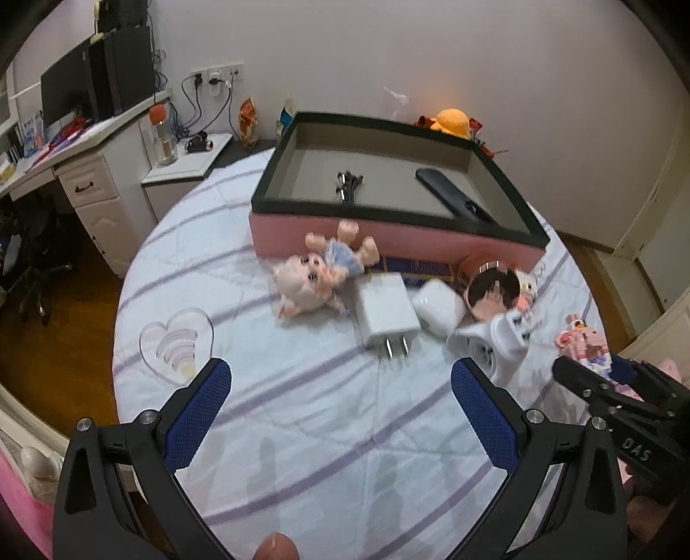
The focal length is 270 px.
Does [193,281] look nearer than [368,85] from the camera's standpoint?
Yes

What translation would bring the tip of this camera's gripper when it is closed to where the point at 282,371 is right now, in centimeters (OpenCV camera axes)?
(-3.7, 2.3, 3.6)

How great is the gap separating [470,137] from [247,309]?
4.057 ft

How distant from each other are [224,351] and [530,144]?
1.65 meters

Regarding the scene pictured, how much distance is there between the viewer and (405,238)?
210mm

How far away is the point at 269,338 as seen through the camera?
0.18 m

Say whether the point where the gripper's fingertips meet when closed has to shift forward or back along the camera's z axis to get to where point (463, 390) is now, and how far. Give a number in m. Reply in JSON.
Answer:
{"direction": "back", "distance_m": 0.036}

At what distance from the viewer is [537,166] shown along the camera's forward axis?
114.0 centimetres

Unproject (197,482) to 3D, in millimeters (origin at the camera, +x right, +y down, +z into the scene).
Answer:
(-87, 123, 112)

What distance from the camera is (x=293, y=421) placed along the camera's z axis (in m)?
0.15

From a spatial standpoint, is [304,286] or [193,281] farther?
[193,281]

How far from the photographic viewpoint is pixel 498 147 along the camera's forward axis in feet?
3.55

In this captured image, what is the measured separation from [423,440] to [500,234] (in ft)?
0.59

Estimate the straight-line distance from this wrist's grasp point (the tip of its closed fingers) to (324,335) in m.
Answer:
0.06

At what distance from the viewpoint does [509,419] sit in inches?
2.43

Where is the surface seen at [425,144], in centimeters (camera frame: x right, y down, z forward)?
(13.4, -21.5, 35.5)

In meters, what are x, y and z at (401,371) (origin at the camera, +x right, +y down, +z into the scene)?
(0.044, 0.061, 0.175)

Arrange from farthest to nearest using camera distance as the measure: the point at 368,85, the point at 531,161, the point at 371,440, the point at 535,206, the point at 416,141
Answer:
1. the point at 535,206
2. the point at 531,161
3. the point at 368,85
4. the point at 416,141
5. the point at 371,440

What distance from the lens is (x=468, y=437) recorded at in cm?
14.5

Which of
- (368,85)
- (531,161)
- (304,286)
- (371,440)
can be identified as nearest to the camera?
(371,440)

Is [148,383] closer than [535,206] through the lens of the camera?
Yes

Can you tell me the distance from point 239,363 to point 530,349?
24.3 cm

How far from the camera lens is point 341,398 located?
160 millimetres

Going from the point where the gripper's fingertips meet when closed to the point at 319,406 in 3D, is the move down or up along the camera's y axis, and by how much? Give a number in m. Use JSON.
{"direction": "down", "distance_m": 0.043}

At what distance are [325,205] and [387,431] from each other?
0.533ft

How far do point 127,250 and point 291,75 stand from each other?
102.1 centimetres

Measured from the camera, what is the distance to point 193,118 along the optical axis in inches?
36.58
